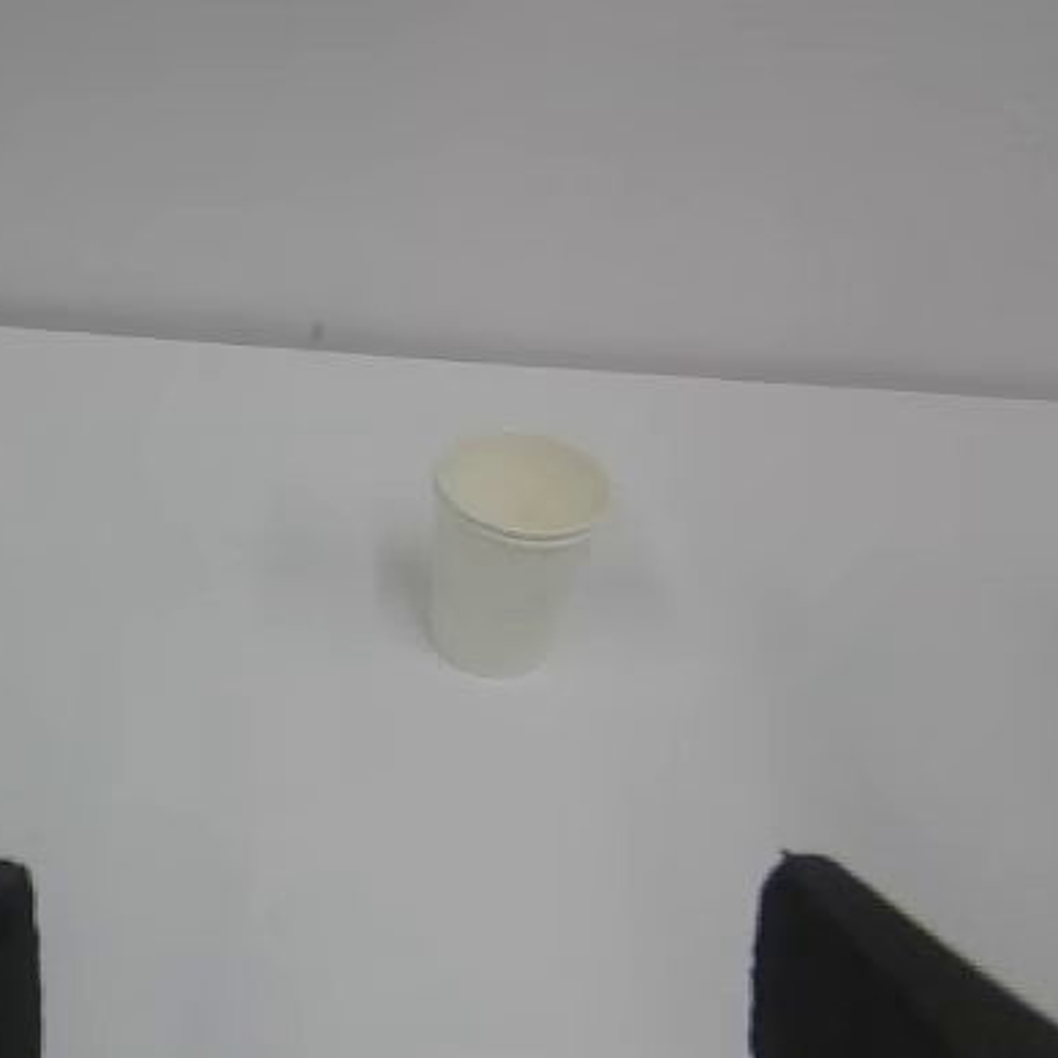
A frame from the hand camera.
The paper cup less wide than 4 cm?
no
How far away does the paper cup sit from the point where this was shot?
54.8 cm
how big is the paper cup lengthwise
10.2 cm
